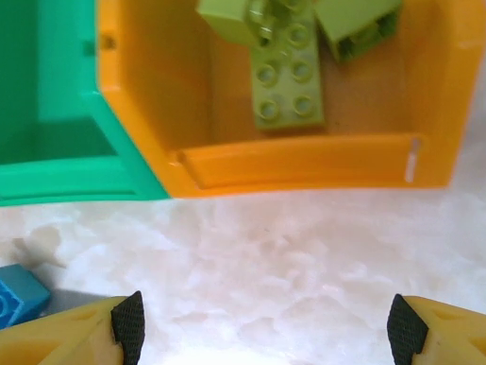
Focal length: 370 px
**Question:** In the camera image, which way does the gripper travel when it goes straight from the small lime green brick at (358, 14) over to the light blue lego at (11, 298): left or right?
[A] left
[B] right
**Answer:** [A] left

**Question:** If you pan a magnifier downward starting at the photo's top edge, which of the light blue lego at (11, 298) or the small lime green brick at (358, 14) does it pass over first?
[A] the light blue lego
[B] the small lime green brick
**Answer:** [B] the small lime green brick

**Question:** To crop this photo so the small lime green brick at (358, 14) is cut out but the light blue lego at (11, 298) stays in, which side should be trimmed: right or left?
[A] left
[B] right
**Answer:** [B] right

